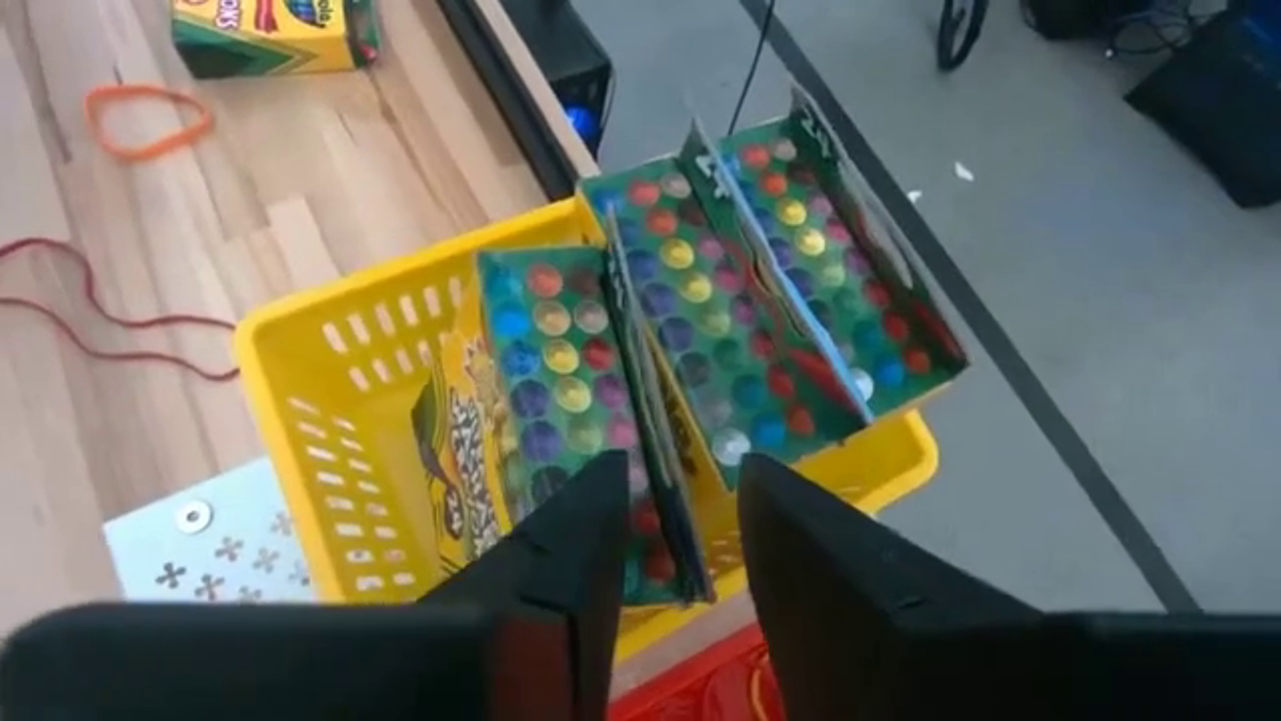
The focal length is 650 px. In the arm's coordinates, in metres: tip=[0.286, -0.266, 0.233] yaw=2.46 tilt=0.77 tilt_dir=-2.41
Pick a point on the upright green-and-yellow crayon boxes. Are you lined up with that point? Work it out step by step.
Upright green-and-yellow crayon boxes: at (689, 343)
Where the gripper would land, going straight down: (694, 477)
Error right in the picture: about 0.001 m
Error up in the picture: about 0.028 m
Picture right, in the arm's axes = (cos(yaw), sin(yaw)) = (cos(2.46), sin(2.46)) = (-0.777, 0.630)
Picture up, in the arm's axes = (-sin(yaw), cos(yaw)) = (-0.630, -0.777)
Move = error right * picture right + error up * picture up = 0.001 * (-0.777, 0.630) + 0.028 * (-0.630, -0.777) = (-0.018, -0.021) m
Goal = tip + move = (0.286, -0.266) + (-0.018, -0.021) = (0.268, -0.287) m
Distance to move = sqrt((-0.018)^2 + (-0.021)^2) = 0.028 m
Lined up (within 0.02 m)? 0.028 >= 0.02, so no
